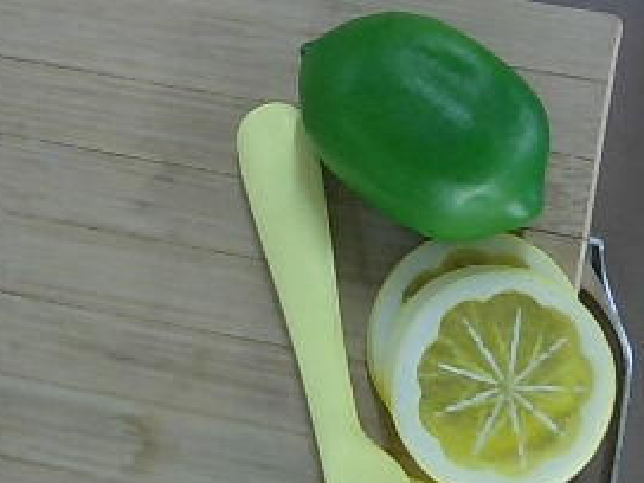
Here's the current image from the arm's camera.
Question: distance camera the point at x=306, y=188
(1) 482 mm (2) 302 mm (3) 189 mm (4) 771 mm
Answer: 2

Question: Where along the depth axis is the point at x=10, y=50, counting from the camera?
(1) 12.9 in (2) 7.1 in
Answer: 1

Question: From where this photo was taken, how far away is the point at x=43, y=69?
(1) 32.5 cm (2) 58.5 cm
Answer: 1

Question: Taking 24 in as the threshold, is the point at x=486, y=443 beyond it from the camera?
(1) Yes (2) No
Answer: 2

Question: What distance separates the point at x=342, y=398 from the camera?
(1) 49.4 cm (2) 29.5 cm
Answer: 2

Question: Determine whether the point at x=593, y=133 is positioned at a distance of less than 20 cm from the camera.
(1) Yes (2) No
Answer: 2

